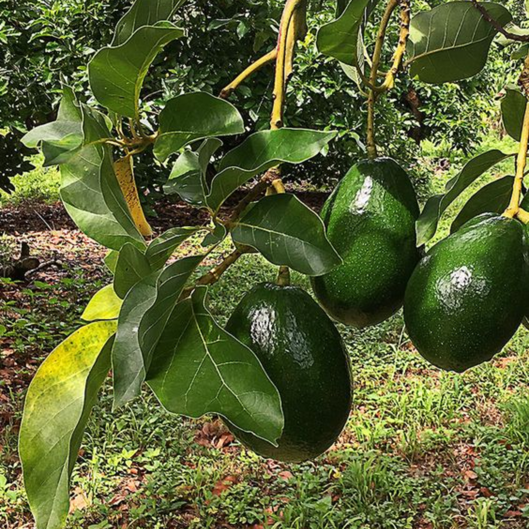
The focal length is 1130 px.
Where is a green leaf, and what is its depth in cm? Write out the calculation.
Location: (212, 372)
Edges: (167, 329), (279, 436)
Span in pixels = √((279 - 167)² + (436 - 329)²) = 155 px
True span ≈ 11.4 cm
Distance from the camera = focal length × true span / span in pixels = 1130 × 11.4 / 155 = 83.1 cm
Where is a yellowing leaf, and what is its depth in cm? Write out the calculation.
Location: (103, 305)
Edges: (84, 320), (117, 294)
Span in pixels = √((117 - 84)² + (320 - 294)²) = 42 px
True span ≈ 3.4 cm
Distance from the camera = focal length × true span / span in pixels = 1130 × 3.4 / 42 = 91.5 cm
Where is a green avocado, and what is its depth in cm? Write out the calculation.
Location: (296, 369)
Edges: (275, 284), (318, 454)
Span in pixels = √((318 - 275)² + (454 - 284)²) = 175 px
True span ≈ 14.2 cm
Distance from the camera = focal length × true span / span in pixels = 1130 × 14.2 / 175 = 91.7 cm
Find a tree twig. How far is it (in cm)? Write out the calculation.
Location: (248, 73)
Edges: (219, 96), (277, 50)
Span in pixels = √((277 - 219)² + (96 - 50)²) = 74 px
True span ≈ 5.9 cm
Distance from the camera = focal length × true span / span in pixels = 1130 × 5.9 / 74 = 90.1 cm
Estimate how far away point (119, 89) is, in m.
0.856
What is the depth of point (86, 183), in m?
0.909
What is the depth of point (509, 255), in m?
0.907
